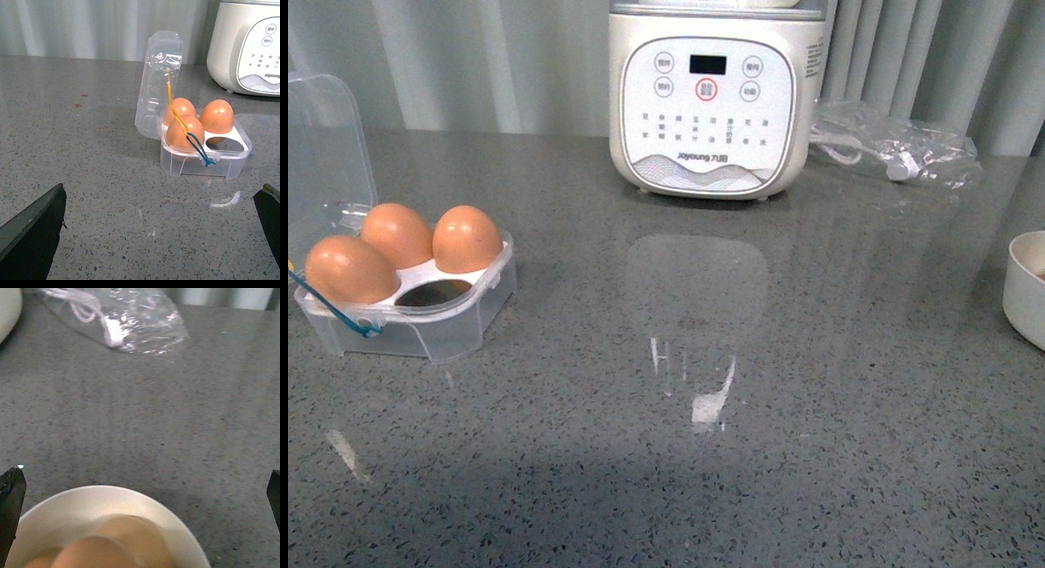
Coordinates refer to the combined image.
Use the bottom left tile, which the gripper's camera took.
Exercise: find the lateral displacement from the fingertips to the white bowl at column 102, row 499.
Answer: Left: 1.8 centimeters.
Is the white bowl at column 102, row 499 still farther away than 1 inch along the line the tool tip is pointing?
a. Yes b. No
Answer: a
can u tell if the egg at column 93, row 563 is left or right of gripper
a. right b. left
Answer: b
